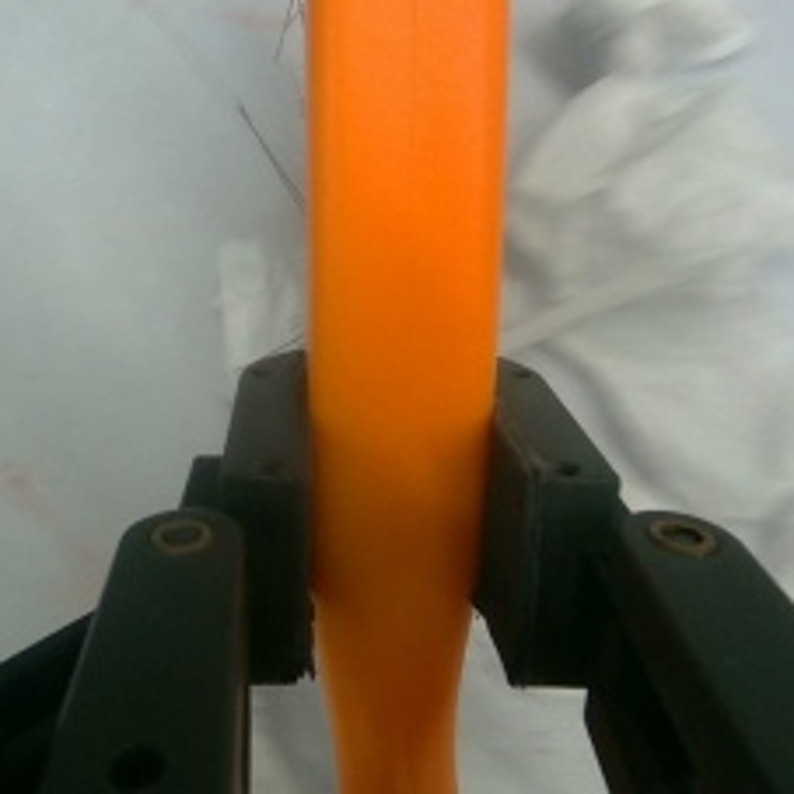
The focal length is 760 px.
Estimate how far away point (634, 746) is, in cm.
6.7
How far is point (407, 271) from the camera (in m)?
0.083
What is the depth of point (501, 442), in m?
0.085
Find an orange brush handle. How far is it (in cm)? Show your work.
Location: (407, 15)
Endpoints: (313, 374), (491, 374)
Size in pixels = 491 − 313 = 178 px
Real size ≈ 2.0 cm
Depth = focal length × real size / size in pixels = 760 × 2.0 / 178 = 8.5 cm
